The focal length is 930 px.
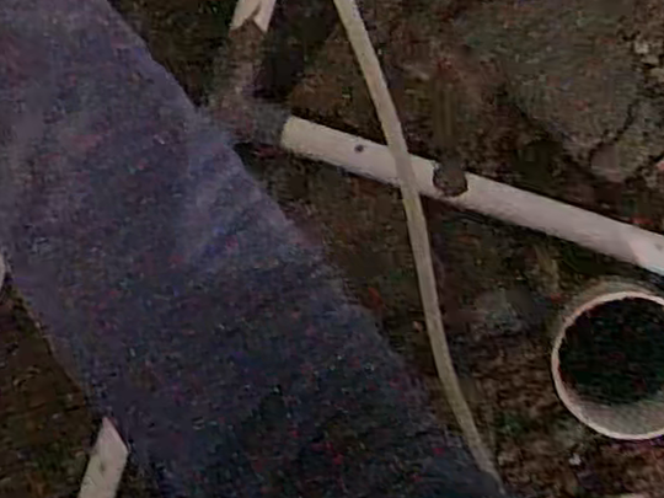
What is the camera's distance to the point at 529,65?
2.274 ft

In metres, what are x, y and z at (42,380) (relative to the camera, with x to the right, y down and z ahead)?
(-0.226, 0.102, 0.731)

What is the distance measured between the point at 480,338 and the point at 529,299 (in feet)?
0.164

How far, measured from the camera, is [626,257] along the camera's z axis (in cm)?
66.2

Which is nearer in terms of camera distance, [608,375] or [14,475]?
[608,375]

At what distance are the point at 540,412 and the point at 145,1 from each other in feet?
1.408

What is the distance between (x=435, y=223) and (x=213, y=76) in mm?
202

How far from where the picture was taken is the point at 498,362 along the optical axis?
717 millimetres

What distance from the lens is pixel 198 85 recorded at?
2.294 ft

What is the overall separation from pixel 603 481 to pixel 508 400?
8.9 centimetres

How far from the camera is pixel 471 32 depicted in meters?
0.703

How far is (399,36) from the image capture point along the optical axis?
0.717 metres

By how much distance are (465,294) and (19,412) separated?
35.7 cm

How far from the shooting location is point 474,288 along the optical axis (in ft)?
2.346

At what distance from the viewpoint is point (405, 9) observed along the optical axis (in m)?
0.706

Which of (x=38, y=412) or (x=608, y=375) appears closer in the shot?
(x=608, y=375)

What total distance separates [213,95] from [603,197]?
0.308 meters

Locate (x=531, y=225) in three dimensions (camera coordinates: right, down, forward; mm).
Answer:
(148, -17, 687)

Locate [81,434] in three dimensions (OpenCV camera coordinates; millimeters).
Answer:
(-195, 144, 731)

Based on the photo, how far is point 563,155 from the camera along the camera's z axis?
703mm

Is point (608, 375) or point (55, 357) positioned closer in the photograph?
point (608, 375)
